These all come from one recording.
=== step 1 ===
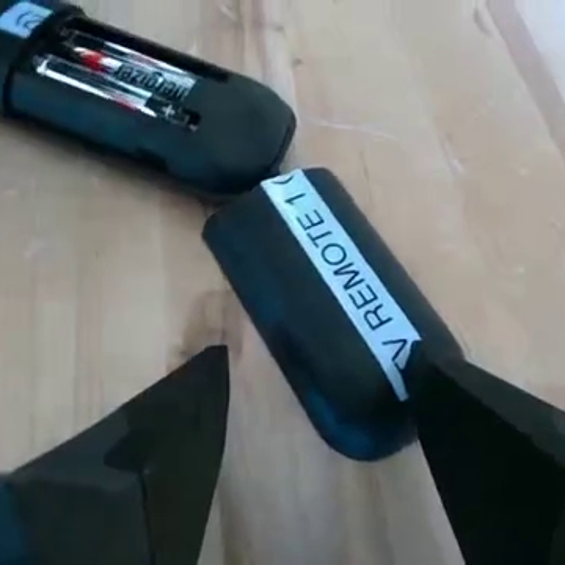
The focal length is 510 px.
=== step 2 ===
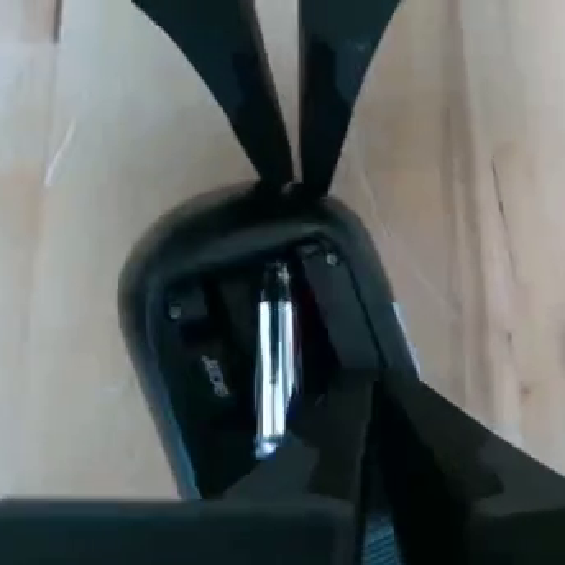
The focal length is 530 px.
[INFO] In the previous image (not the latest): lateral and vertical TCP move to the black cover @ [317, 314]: left by 0.2cm / up by 1.2cm
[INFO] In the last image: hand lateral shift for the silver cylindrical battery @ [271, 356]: left by 2.2cm
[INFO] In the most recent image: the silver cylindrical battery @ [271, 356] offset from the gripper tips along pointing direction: 0.7cm
